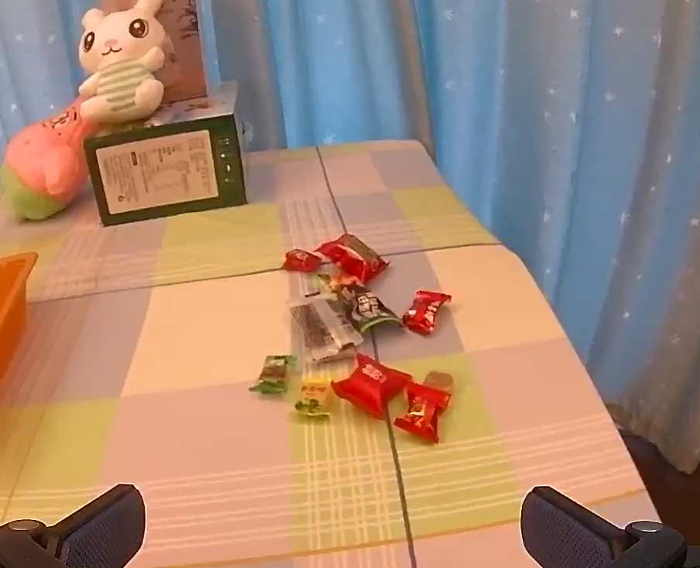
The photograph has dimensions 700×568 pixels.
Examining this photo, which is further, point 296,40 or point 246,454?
point 296,40

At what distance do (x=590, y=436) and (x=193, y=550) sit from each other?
0.965 ft

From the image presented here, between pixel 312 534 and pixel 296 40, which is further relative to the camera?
pixel 296 40

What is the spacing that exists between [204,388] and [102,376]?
10.2 centimetres

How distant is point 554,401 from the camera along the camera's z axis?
43.2 cm

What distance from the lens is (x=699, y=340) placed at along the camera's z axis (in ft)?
3.660

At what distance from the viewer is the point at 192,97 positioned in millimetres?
815

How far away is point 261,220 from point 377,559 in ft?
1.605

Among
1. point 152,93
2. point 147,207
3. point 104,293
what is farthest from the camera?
point 147,207

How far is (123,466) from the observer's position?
396 mm

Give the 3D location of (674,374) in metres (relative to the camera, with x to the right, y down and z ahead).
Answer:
(0.756, 0.189, 1.192)

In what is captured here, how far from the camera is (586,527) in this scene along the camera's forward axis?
3.70 inches

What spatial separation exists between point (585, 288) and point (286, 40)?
76.9 cm

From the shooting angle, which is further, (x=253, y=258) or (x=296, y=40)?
(x=296, y=40)

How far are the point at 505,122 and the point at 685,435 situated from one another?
859mm

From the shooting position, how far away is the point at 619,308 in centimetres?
118.1

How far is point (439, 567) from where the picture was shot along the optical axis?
0.317m

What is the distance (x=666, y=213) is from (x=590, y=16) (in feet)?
1.384

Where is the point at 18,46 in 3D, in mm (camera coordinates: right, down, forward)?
(-664, -509, 978)

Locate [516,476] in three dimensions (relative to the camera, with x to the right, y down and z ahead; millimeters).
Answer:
(116, 130, 372)

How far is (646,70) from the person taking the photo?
2.918 feet

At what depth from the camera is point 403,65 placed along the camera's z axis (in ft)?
3.017

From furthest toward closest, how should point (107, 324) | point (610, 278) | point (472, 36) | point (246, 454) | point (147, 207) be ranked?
point (610, 278)
point (472, 36)
point (147, 207)
point (107, 324)
point (246, 454)
